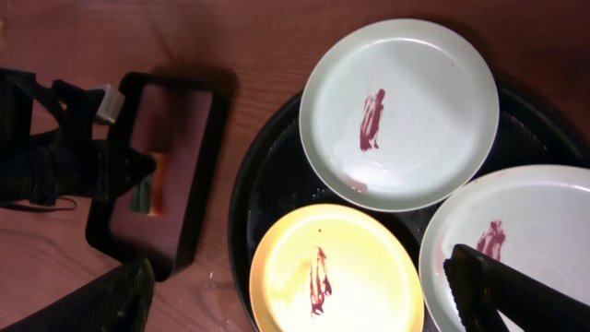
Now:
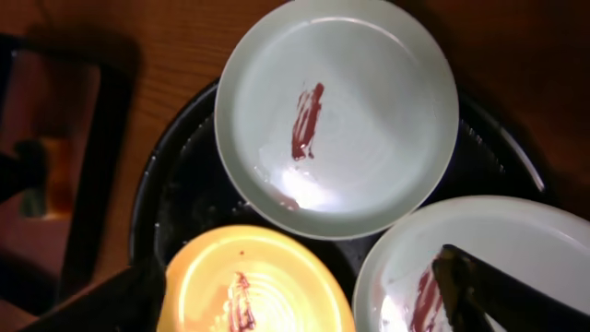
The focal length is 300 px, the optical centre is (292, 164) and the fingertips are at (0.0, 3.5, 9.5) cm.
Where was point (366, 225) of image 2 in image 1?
[426, 198]
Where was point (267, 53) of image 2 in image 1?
[339, 69]
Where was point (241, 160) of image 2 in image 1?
[319, 154]
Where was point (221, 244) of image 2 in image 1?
[303, 224]
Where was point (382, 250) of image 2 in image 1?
[440, 221]
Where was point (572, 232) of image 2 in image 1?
out of view
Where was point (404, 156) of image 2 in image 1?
[458, 137]
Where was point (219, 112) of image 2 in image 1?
[303, 118]
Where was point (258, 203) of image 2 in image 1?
[334, 186]
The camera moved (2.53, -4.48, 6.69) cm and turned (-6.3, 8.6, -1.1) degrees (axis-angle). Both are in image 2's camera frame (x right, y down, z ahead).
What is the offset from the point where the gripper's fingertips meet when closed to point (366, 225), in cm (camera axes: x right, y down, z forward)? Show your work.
In image 1: (426, 198)
Lens distortion: small
Corrected for the turn = (426, 198) rotated by (6.3, -8.6, 1.1) degrees = (374, 166)
Disparity in y = 166 - 225 = -59 px
Pixels from centre = 166 - 164 = 2 px
Depth = (focal length * move down - pixels from centre * move ahead) / disparity = (300 * (-4.48) - 2 * 6.69) / (-59) = (-1344 - 13.38) / (-59) = -1357.38 / (-59) = 23.0 cm
Right of the camera = (x - centre x) * depth / focal length = (366 - 292) * 23.0 / 300 = 5.7 cm
Down from the camera = (y - centre y) * depth / focal length = (225 - 164) * 23.0 / 300 = 4.7 cm
From the fingertips = (right, down, depth) - fingertips = (5.7, 4.7, 23.0) - (0.0, 3.5, 9.5) = (5.7, 1.2, 13.5) cm
Is that point where the fingertips would close? no
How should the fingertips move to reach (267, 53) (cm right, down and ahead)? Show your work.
In image 1: (339, 69)
Lens distortion: small
Corrected for the turn = (339, 69) rotated by (6.3, -8.6, 1.1) degrees = (297, 33)
Disparity in x = 297 - 267 = 30 px
Pixels from centre = 297 - 292 = 5 px
Depth = (focal length * move right - pixels from centre * move ahead) / disparity = (300 * 2.53 - 5 * 6.69) / 30 = (759 - 33.45) / 30 = 725.55 / 30 = 24.2 cm
Right of the camera = (x - centre x) * depth / focal length = (267 - 292) * 24.2 / 300 = -2.0 cm
Down from the camera = (y - centre y) * depth / focal length = (53 - 164) * 24.2 / 300 = -9.0 cm
From the fingertips = (right, down, depth) - fingertips = (-2.0, -9.0, 24.2) - (0.0, 3.5, 9.5) = (-2.0, -12.5, 14.7) cm
Is that point where the fingertips would close? no
